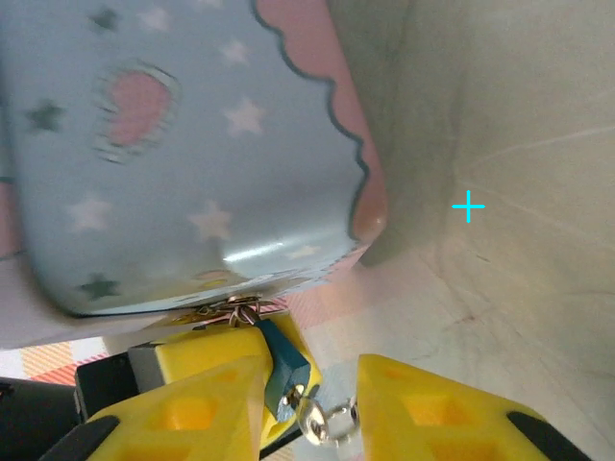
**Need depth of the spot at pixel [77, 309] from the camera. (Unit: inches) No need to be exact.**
Roughly 3 inches from the viewpoint.

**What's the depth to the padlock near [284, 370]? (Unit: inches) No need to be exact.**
Approximately 5 inches.

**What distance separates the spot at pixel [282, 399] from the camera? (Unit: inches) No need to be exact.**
Close to 5 inches.

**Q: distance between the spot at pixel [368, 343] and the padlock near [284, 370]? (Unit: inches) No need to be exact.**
5 inches

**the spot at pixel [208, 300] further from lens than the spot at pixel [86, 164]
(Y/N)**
Y

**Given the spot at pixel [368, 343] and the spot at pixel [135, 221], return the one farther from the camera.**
The spot at pixel [368, 343] is further.

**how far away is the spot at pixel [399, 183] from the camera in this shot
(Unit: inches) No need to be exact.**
About 5 inches from the camera.

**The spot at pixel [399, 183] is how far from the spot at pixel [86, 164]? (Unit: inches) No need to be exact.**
Approximately 4 inches.

